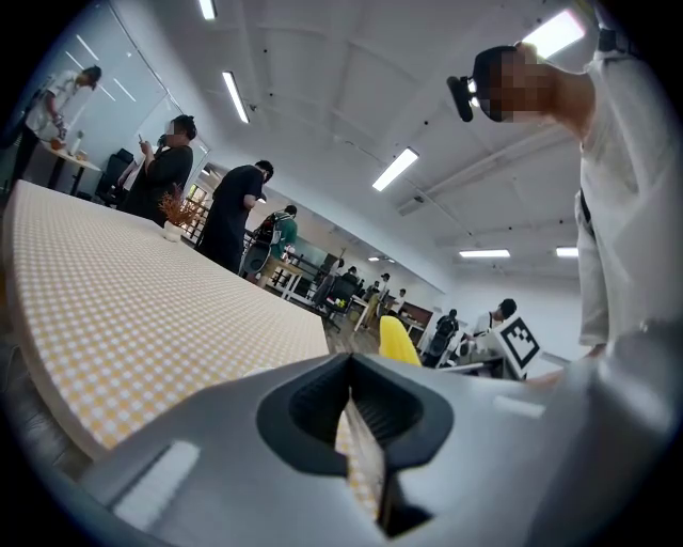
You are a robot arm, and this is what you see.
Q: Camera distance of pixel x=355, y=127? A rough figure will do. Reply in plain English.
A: Roughly 2.4 m from the viewpoint.
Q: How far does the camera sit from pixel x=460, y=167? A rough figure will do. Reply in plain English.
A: Approximately 2.1 m.
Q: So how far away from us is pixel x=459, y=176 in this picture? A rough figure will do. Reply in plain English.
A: It's 2.1 m away.
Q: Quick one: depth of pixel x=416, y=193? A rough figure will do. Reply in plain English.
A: Maybe 3.2 m.
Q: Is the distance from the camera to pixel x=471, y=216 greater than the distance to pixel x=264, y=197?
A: No.
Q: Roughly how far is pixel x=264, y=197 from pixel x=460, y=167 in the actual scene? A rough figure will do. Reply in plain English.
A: I get 5.2 m.
